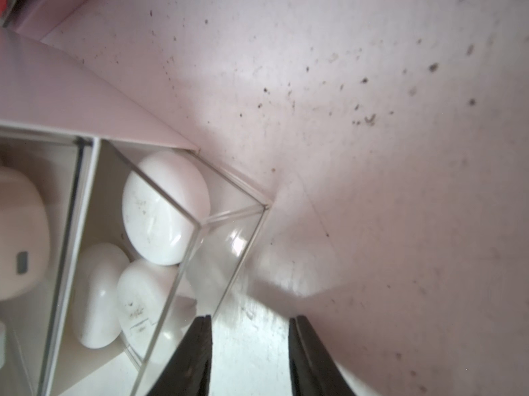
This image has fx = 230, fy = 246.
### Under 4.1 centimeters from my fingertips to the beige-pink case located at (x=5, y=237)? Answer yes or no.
no

